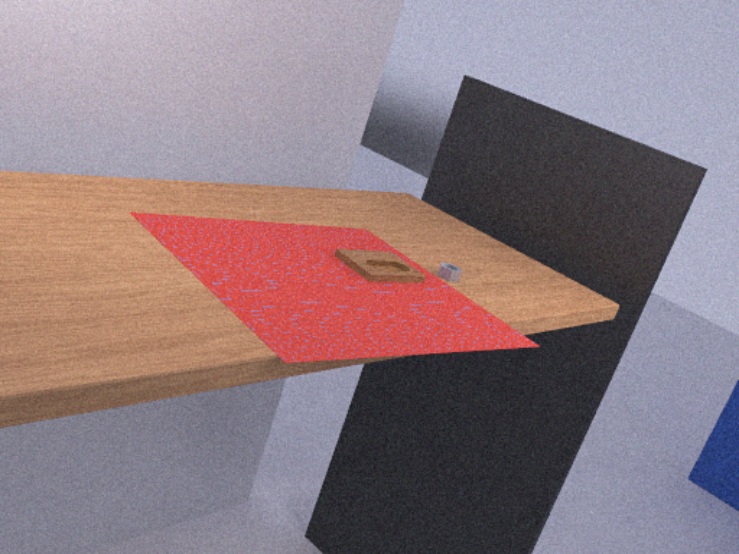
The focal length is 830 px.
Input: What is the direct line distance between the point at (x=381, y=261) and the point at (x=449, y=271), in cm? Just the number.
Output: 11.1
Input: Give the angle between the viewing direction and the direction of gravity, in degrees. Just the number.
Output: 72
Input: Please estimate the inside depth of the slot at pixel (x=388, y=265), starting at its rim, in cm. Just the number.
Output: 0.8
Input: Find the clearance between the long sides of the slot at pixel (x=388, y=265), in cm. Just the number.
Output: 3.6
